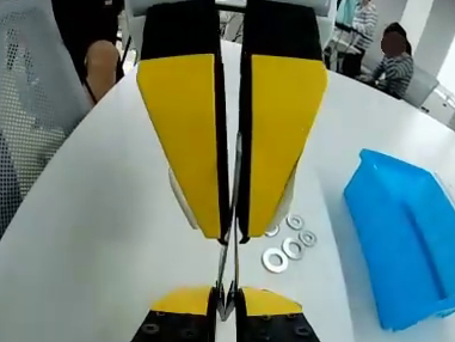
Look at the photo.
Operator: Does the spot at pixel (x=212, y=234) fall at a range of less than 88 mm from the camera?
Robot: yes
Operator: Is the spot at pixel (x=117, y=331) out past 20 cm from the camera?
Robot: no
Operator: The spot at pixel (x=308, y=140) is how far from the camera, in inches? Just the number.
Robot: 12.5
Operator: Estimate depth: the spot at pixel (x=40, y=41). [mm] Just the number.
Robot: 182
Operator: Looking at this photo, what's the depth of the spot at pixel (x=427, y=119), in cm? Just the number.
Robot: 69.4
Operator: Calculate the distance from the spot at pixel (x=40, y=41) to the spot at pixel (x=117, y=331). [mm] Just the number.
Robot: 271
